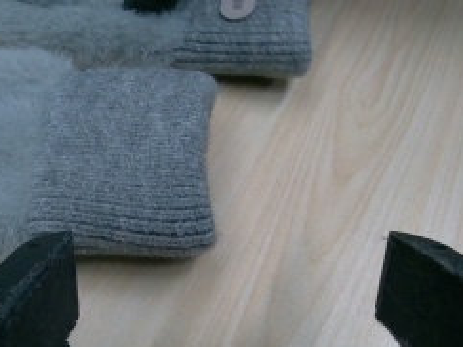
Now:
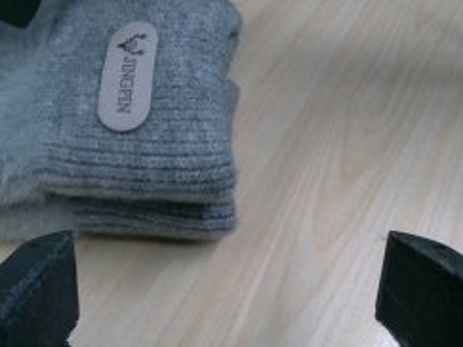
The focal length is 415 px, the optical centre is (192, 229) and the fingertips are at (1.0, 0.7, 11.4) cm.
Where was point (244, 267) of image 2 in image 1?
[229, 285]
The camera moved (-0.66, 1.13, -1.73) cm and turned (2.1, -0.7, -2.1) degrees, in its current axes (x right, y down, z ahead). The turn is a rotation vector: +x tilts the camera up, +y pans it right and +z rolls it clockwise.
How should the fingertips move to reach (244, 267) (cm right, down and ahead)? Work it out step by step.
Match in image 1: (229, 285)
Lens distortion: small
With the camera's turn undone = (229, 285) rotated by (-2.1, 0.7, 2.1) degrees = (232, 302)
Disparity in y = 302 - 267 = 35 px
Pixels from centre = 302 - 229 = 73 px
Depth = (focal length · move down - pixels from centre · move ahead) / disparity = (415 · 1.13 - 73 · (-1.73)) / 35 = (468.95 - (-126.29)) / 35 = 595.24 / 35 = 17.0 cm
Right of the camera = (x - centre x) · depth / focal length = (244 - 192) · 17.0 / 415 = 2.1 cm
Down from the camera = (y - centre y) · depth / focal length = (267 - 229) · 17.0 / 415 = 1.6 cm
Offset = (right, down, depth) - fingertips = (2.1, 1.6, 17.0) - (1.0, 0.7, 11.4) = (1.1, 0.9, 5.6) cm
Between the fingers? no
